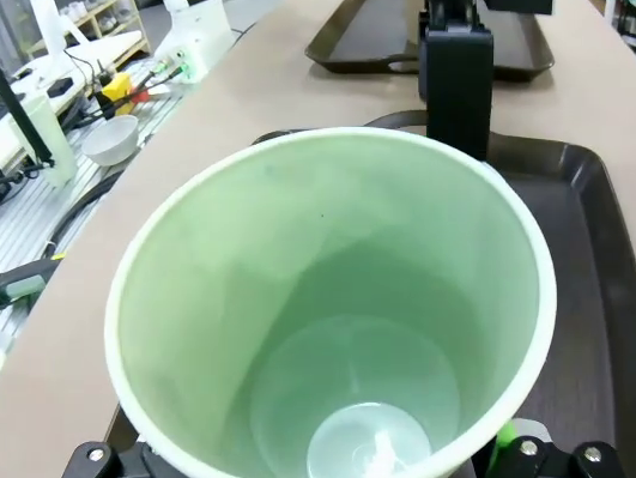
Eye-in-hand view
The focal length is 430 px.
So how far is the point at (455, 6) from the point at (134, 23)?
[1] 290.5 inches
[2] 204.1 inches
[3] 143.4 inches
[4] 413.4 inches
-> 3
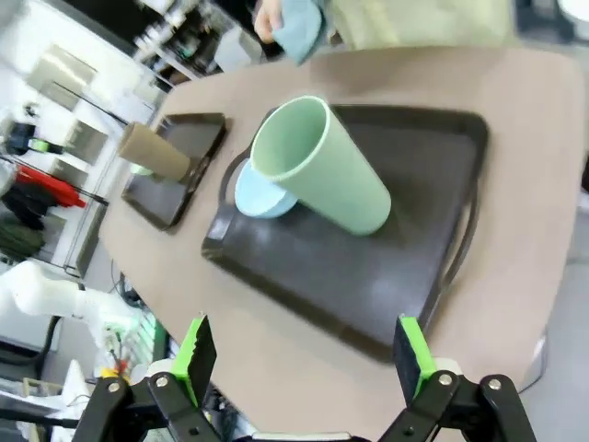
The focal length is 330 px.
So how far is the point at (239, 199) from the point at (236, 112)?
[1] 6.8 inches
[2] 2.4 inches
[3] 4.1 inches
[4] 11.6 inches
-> 4
